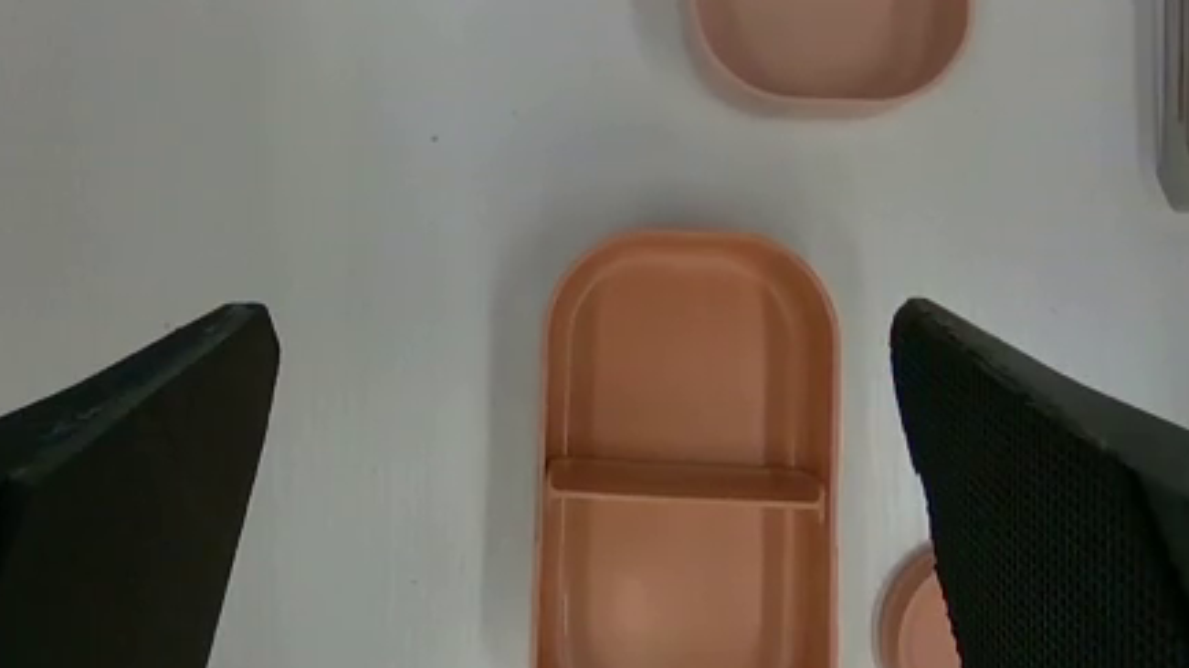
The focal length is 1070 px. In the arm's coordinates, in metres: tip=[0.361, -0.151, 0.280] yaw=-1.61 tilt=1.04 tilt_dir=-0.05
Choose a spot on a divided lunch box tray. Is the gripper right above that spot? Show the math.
Divided lunch box tray: at (691, 420)
Going straight down, the gripper lands at: (572, 357)
Gap right in the image ~ 0.044 m
Gap up in the image ~ -0.024 m
Image right, in the arm's axes = (cos(yaw), sin(yaw)) = (cos(-1.61), sin(-1.61)) = (-0.039, -0.999)
Image up, in the arm's axes = (-sin(yaw), cos(yaw)) = (0.999, -0.039)
Move = gap right * image right + gap up * image up = 0.044 * (-0.039, -0.999) + (-0.024) * (0.999, -0.039) = (-0.026, -0.043) m
New position = tip + move = (0.361, -0.151) + (-0.026, -0.043) = (0.335, -0.194) m
Distance to move = sqrt((-0.026)**2 + (-0.043)**2) = 0.050 m
Lined up (within 0.02 m)? 0.050 >= 0.02, so no
